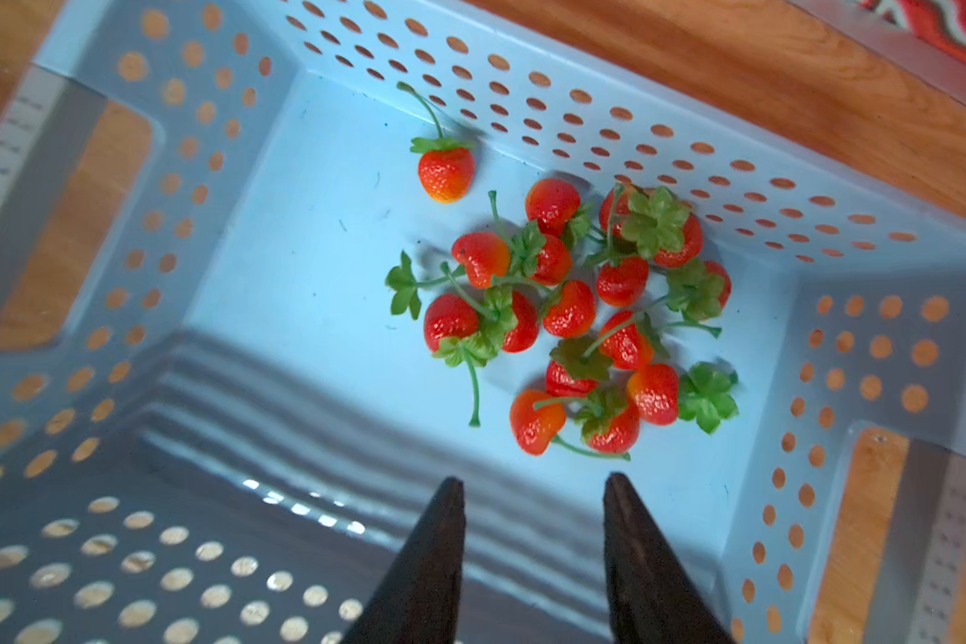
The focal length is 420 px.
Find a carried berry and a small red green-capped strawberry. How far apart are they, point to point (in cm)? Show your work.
Carried berry: at (538, 426), depth: about 18.3 cm
Small red green-capped strawberry: at (480, 248), depth: about 18.7 cm
Gap across the image: about 7.7 cm
Depth gap = 18.7 - 18.3 = 0.4 cm
Distance = sqrt(gap across the image^2 + depth gap^2) = sqrt(7.7^2 + 0.4^2) = 7.7 cm
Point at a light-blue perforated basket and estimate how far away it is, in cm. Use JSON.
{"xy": [213, 514], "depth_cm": 17.8}
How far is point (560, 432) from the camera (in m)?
0.197
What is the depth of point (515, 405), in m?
0.191
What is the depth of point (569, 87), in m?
0.146
